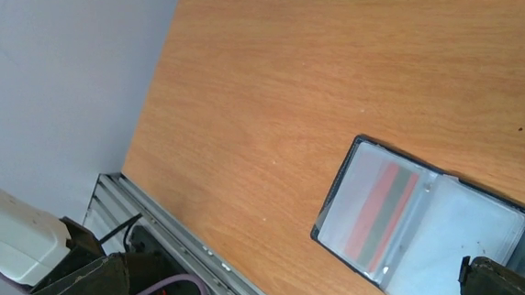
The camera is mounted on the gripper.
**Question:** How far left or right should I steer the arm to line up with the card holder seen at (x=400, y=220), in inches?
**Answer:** Right 3.2 inches

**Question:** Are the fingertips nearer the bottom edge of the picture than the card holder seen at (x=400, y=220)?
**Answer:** Yes

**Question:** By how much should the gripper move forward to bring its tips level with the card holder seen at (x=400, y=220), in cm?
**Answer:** 15.2 centimeters

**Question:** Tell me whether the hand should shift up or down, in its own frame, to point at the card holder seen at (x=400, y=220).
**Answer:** Down

